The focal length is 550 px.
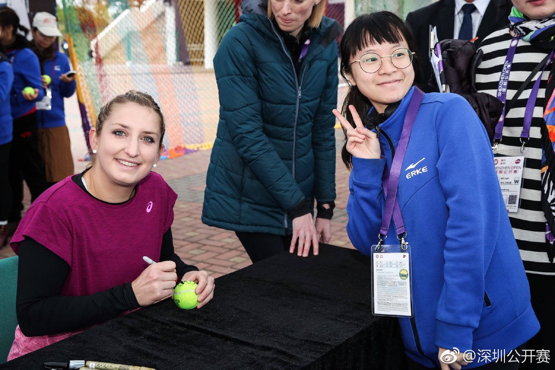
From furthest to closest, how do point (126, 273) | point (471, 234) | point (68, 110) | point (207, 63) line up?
point (68, 110) → point (207, 63) → point (126, 273) → point (471, 234)

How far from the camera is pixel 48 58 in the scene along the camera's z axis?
5.86 m

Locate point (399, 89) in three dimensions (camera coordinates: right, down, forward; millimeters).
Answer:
(403, -315, 1799)

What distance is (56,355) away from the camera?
151 cm

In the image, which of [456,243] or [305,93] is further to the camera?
[305,93]

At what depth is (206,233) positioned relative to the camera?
5.75m

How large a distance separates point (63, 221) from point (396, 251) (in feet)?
3.56

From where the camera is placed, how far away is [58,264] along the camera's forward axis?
1.76 meters

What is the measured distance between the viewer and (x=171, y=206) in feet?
7.36

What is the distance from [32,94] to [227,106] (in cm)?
358

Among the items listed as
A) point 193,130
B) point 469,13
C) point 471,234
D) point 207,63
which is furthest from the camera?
point 207,63

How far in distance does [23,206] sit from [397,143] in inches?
210

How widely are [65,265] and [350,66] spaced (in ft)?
3.87

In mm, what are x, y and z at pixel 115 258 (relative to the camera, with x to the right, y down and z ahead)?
(-580, 262, 1953)

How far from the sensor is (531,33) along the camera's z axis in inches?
86.1

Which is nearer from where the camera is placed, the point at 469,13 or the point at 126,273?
the point at 126,273

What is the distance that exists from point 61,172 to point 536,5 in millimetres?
4799

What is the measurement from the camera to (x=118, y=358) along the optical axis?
4.87 ft

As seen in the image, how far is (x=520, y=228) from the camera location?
2.21 meters

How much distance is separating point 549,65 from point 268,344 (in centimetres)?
156

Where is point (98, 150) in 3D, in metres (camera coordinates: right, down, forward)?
(-0.65, -0.13, 1.99)

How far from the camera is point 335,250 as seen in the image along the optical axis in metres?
2.44
